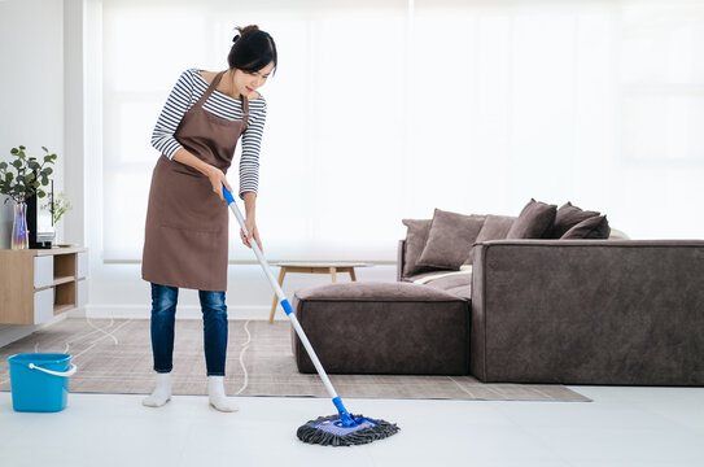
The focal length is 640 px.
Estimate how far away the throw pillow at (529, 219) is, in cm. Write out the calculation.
Edge pixels: (506, 238), (556, 206)
Actual size ~ 28.5 cm
Size in the image = sqrt((556 - 506)**2 + (238 - 206)**2) = 59 px
Depth = focal length * actual size / size in the image = 640 * 28.5 / 59 = 309.2 cm
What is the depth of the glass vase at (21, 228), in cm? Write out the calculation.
Edge pixels: (20, 202), (19, 249)
Actual size ~ 24.7 cm
Size in the image = sqrt((20 - 19)**2 + (249 - 202)**2) = 47 px
Depth = focal length * actual size / size in the image = 640 * 24.7 / 47 = 336.3 cm
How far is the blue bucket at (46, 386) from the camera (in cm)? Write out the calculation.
Edge pixels: (9, 371), (75, 371)
Actual size ~ 21.8 cm
Size in the image = 75 - 9 = 66 px
Depth = focal length * actual size / size in the image = 640 * 21.8 / 66 = 211.4 cm
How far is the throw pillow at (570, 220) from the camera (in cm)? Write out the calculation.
Edge pixels: (551, 238), (597, 211)
Actual size ~ 25.3 cm
Size in the image = sqrt((597 - 551)**2 + (238 - 211)**2) = 53 px
Depth = focal length * actual size / size in the image = 640 * 25.3 / 53 = 305.5 cm
